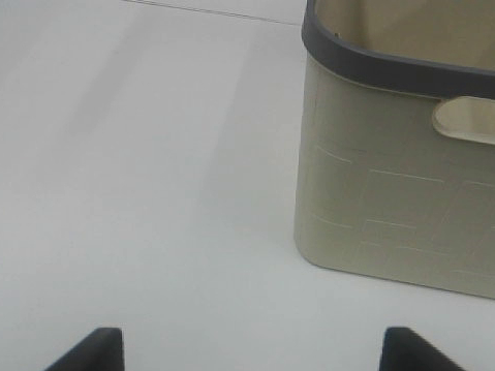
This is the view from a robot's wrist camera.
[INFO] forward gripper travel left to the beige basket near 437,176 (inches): 7.4
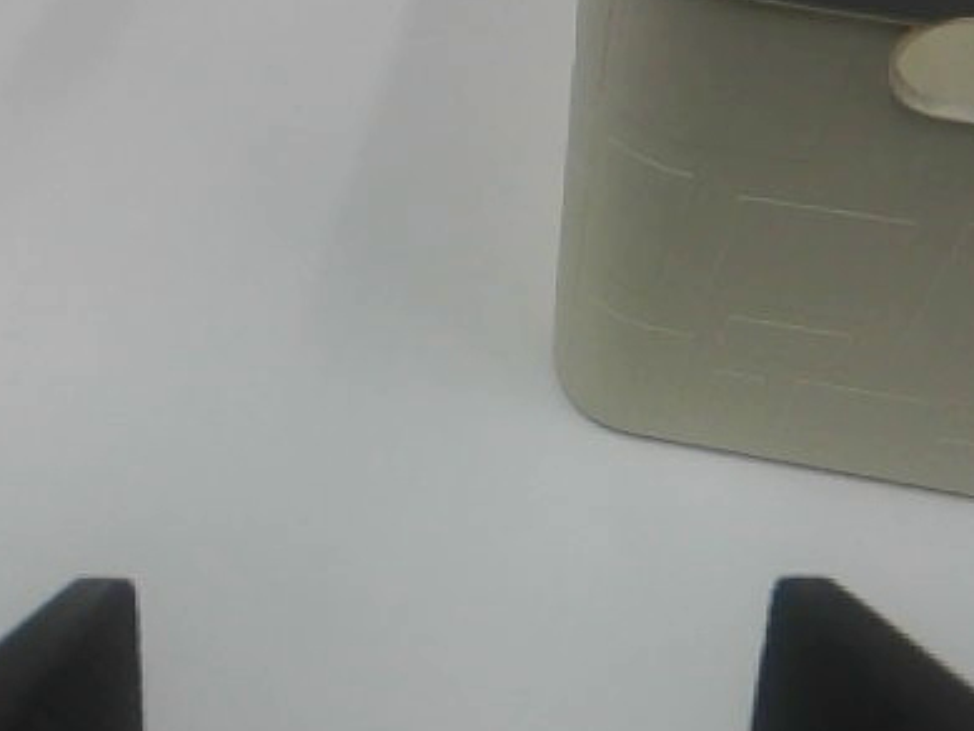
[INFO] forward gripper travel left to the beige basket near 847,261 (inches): 7.9
